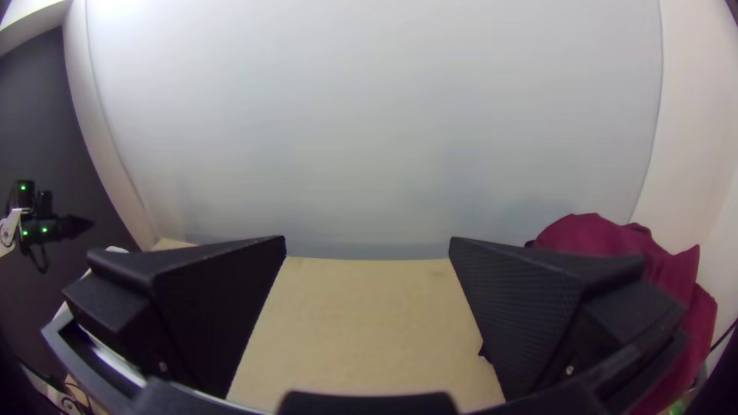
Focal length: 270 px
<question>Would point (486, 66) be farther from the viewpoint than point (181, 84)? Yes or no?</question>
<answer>No.</answer>
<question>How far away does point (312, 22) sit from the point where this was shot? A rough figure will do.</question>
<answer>Approx. 42 cm.</answer>
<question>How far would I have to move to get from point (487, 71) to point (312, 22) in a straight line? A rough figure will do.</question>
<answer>Approx. 33 cm.</answer>
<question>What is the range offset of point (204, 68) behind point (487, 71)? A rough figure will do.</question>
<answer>Approx. 10 cm.</answer>
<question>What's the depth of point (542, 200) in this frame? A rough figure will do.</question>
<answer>Approx. 51 cm.</answer>
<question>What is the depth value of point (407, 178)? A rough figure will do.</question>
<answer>Approx. 56 cm.</answer>
